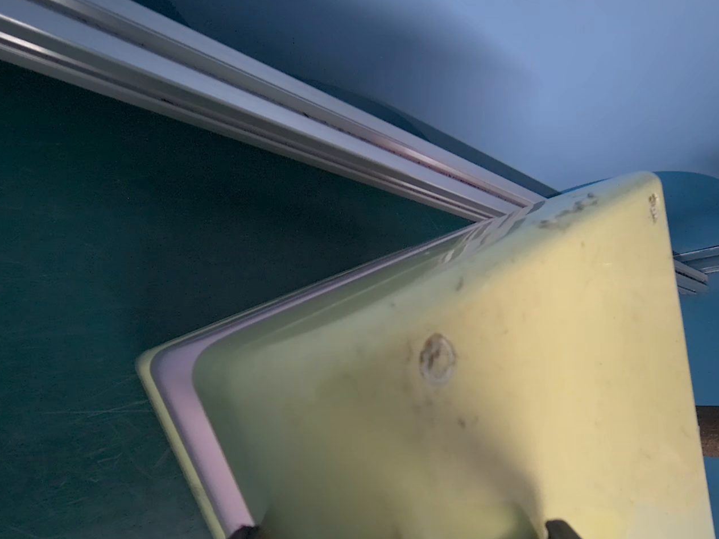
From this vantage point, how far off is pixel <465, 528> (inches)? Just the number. 3.0
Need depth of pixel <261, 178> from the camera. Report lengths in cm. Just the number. 30.5
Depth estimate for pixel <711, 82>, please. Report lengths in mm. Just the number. 259
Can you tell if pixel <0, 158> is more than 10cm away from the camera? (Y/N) Y
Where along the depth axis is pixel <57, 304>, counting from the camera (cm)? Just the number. 23.5
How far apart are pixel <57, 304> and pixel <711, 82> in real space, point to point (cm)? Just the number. 45.0
